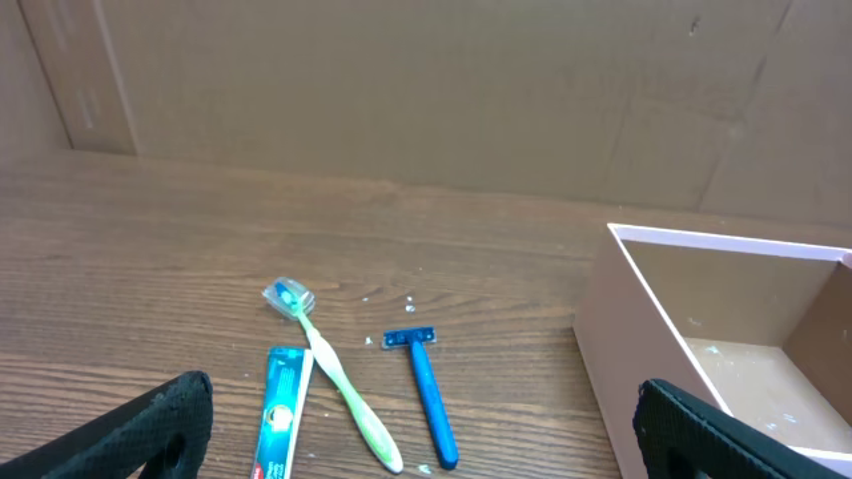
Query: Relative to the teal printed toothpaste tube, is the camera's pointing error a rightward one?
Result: yes
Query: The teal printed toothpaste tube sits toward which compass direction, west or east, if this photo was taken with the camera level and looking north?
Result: west
